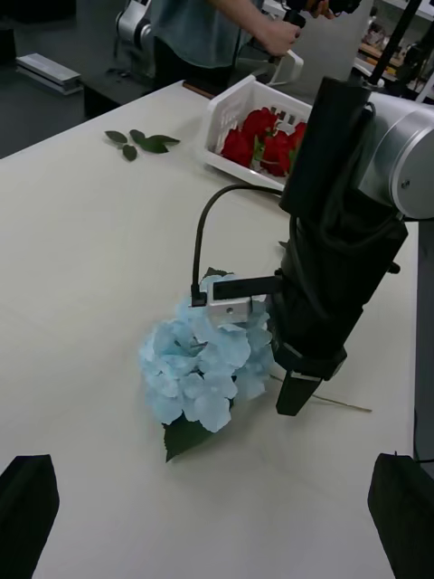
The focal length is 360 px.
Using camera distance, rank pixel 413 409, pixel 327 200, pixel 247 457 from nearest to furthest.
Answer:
pixel 327 200
pixel 247 457
pixel 413 409

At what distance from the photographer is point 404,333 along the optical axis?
0.558 meters

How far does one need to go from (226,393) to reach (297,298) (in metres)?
0.110

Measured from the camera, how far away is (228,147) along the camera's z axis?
0.690m

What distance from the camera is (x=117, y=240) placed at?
0.528m

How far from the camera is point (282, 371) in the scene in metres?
0.452

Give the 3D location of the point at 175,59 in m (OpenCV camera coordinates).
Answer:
(-0.116, -0.687, 1.046)

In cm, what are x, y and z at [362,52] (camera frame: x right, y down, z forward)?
(99.7, -161.4, 237.7)

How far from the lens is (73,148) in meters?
0.652

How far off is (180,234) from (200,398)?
0.307 metres

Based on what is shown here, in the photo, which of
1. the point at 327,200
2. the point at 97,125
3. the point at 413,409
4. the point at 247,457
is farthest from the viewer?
the point at 97,125

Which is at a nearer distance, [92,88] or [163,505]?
[163,505]

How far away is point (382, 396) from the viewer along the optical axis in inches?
18.35

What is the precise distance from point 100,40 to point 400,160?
12.672 feet

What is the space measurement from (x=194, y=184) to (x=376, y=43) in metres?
2.573

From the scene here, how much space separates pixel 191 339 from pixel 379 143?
0.807 ft

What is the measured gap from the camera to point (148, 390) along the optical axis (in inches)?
15.08

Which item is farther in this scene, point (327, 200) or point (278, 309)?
point (278, 309)

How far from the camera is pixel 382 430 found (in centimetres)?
43.4

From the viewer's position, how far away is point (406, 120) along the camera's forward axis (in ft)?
0.752

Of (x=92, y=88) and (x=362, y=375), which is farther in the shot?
(x=92, y=88)

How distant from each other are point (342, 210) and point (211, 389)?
195 millimetres

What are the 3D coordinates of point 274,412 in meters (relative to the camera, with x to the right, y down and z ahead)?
(0.069, 0.143, 0.411)
